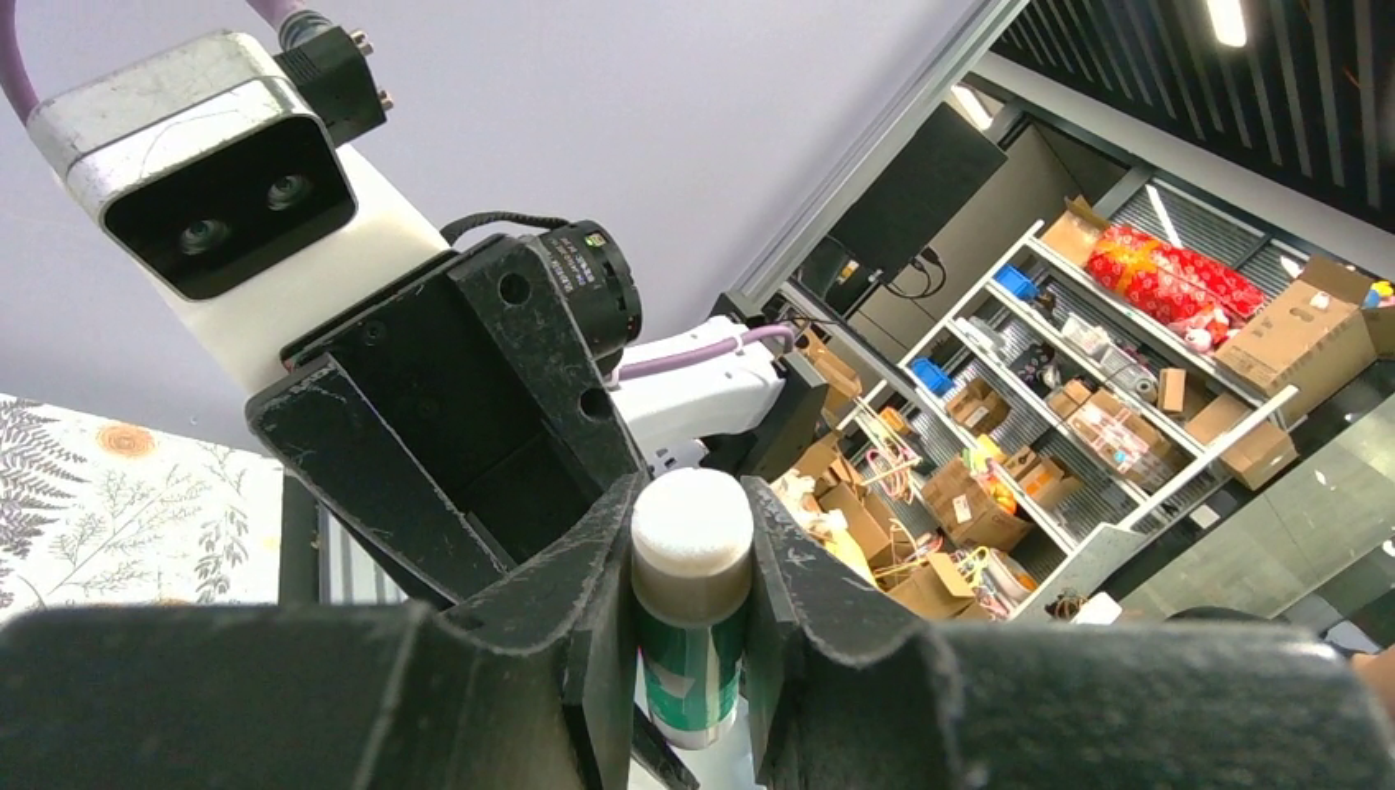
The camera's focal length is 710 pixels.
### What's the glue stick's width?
About 1.6 cm

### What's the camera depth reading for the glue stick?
About 9.8 cm

